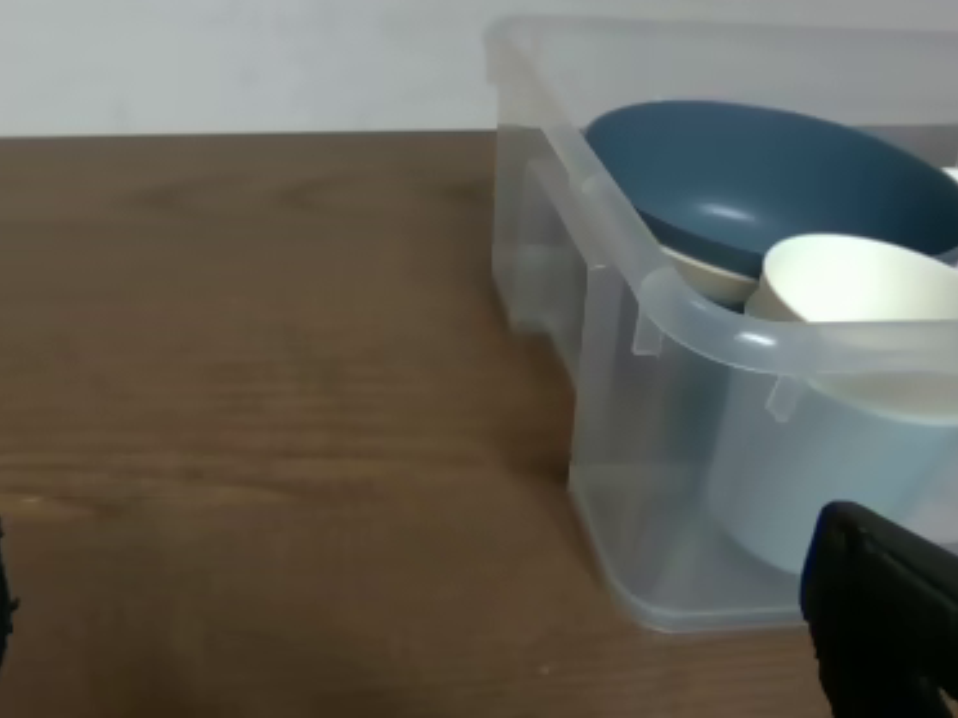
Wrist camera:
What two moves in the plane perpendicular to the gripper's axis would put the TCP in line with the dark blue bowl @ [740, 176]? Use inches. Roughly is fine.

It's 7 inches right and 3 inches down in the gripper's frame.

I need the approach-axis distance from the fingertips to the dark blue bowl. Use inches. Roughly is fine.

Around 14 inches forward.

